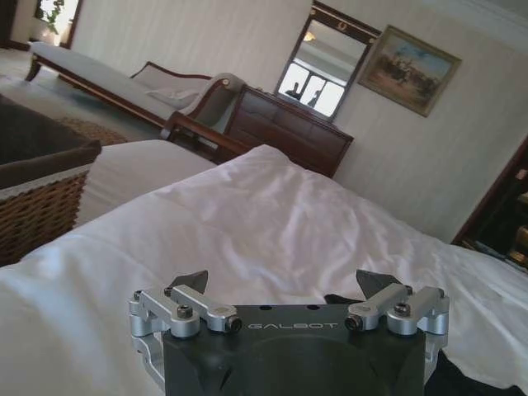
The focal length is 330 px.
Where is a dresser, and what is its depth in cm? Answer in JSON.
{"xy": [262, 119], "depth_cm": 305.1}
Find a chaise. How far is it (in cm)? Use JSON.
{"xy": [158, 92], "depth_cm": 293.0}
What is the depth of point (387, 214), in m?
1.555
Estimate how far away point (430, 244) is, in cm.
143.8
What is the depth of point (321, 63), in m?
3.280
